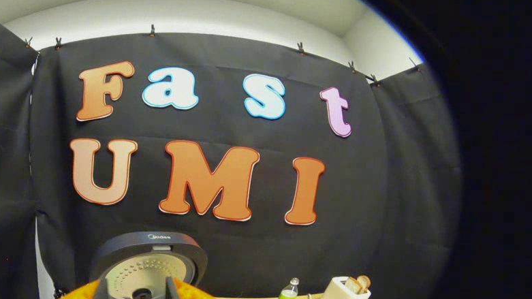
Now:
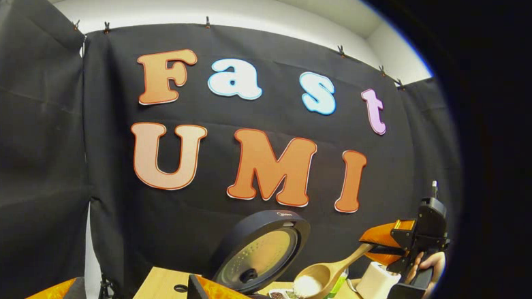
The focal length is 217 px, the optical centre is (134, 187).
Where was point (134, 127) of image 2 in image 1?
[72, 143]
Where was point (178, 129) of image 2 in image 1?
[110, 144]
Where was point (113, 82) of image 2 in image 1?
[58, 99]
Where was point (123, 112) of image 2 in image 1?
[65, 128]
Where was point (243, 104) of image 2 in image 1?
[178, 114]
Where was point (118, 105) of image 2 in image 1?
[61, 121]
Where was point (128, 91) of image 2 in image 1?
[69, 107]
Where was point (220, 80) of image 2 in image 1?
[155, 90]
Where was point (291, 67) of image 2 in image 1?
[236, 70]
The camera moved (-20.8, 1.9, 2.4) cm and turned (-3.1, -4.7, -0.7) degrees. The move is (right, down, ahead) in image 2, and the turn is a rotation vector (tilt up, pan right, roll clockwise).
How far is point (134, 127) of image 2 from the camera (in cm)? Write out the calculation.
In image 1: (72, 143)
Lens distortion: too large to triangulate
Depth ≈ 95.3 cm
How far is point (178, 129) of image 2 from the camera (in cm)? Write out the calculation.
In image 1: (110, 144)
Lens distortion: too large to triangulate
Depth ≈ 87.7 cm
